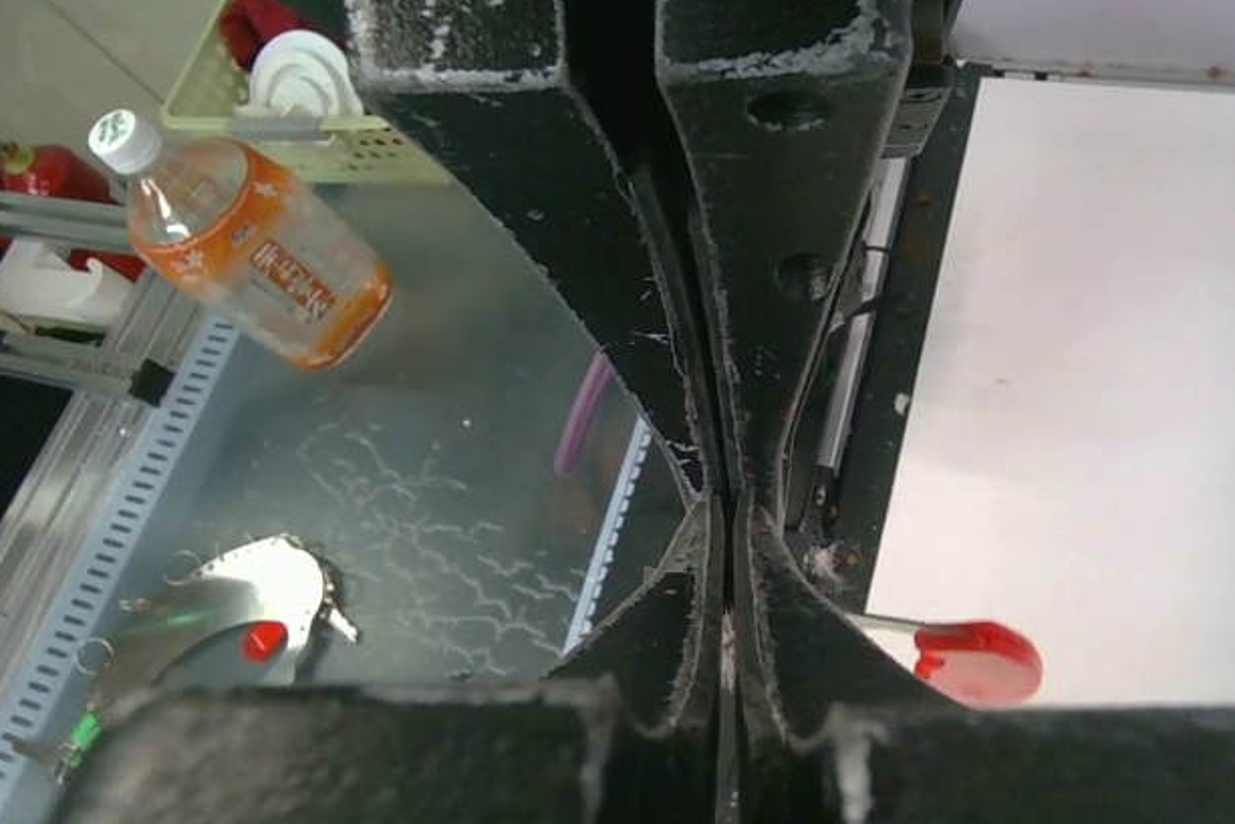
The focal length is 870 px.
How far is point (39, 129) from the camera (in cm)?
159.8
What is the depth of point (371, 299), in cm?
60.5
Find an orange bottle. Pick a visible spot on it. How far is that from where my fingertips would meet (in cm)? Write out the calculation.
Where the fingertips would meet: pixel (729, 520), depth ≈ 14.9 cm
Orange bottle: pixel (260, 240), depth ≈ 51.2 cm
Ahead = object depth - fingertip depth = 51.2 - 14.9 = 36.3 cm
Right of the fingertips ≈ -28.2 cm
Down from the fingertips ≈ -12.4 cm
Distance = √(ahead² + right² + down²) = √(36.3² + (-28.2)² + (-12.4)²) = 47.6 cm
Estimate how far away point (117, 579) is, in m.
0.59
